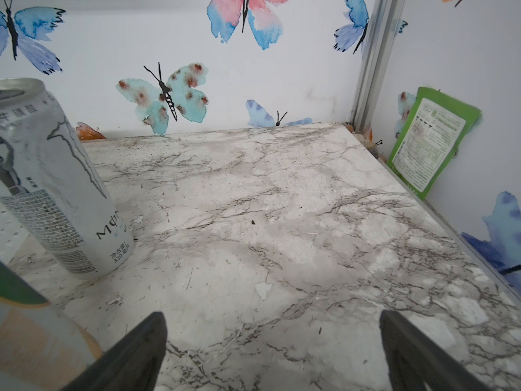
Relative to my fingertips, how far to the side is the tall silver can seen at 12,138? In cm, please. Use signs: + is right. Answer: -14
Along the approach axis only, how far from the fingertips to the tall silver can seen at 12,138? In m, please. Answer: 0.06
